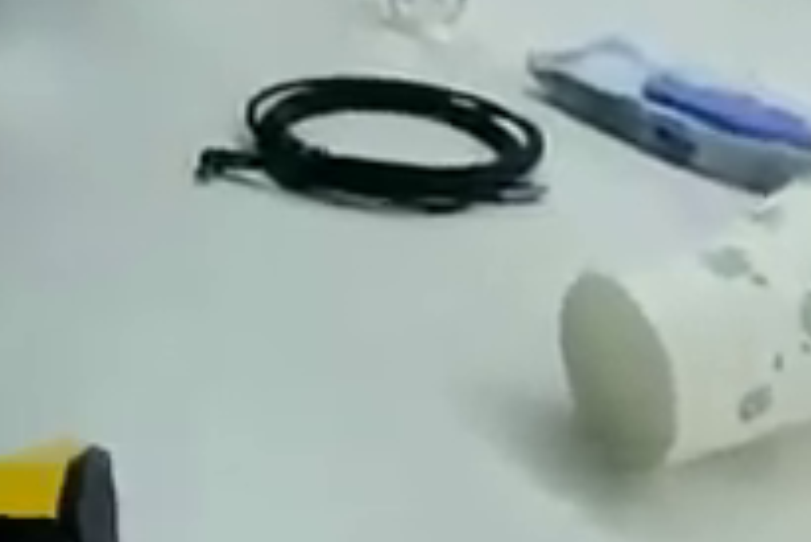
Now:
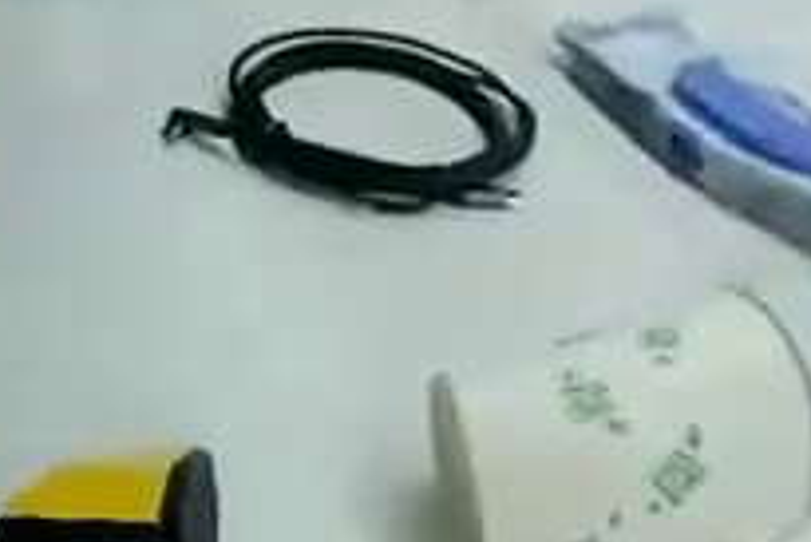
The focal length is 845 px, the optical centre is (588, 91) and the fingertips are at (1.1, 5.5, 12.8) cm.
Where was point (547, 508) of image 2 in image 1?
[718, 360]
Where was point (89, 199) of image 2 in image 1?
[136, 228]
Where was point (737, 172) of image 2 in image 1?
[728, 148]
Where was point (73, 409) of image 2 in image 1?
[182, 385]
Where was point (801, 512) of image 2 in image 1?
out of view
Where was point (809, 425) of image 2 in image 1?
out of view
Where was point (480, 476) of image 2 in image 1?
[661, 336]
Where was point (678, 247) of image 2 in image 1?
[692, 215]
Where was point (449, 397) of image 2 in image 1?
[597, 294]
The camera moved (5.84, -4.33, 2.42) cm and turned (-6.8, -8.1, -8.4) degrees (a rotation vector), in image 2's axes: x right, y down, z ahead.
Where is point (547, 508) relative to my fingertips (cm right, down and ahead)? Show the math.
Match in image 1: (718, 360)
Lens distortion: large, but it has little effect on this depth
Corrected for the turn = (718, 360) rotated by (6.8, 8.1, 8.4) degrees = (803, 284)
Shift in x = 803 − 547 = 256 px
Pixels from centre = 803 − 588 = 215 px
Depth = (focal length × move right − pixels from centre × move ahead) ÷ shift = (845 × 5.84 − 215 × 2.42) ÷ 256 = (4934.8 − 520.3) ÷ 256 = 4414.5 ÷ 256 = 17.2 cm
Right of the camera ≈ -0.9 cm
Down from the camera ≈ 9.3 cm
From the fingertips = (right, down, depth) − fingertips = (-0.9, 9.3, 17.2) − (1.1, 5.5, 12.8) = (-2.0, 3.8, 4.4) cm
Between the fingers? no
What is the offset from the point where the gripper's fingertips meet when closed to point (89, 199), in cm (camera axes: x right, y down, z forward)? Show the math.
Match in image 1: (136, 228)
Lens distortion: too large to triangulate
Depth ≈ 26.4 cm
Right of the camera ≈ -18.0 cm
Down from the camera ≈ 3.9 cm
From the fingertips = (right, down, depth) − fingertips = (-18.0, 3.9, 26.4) − (1.1, 5.5, 12.8) = (-19.1, -1.6, 13.6) cm
Between the fingers? no
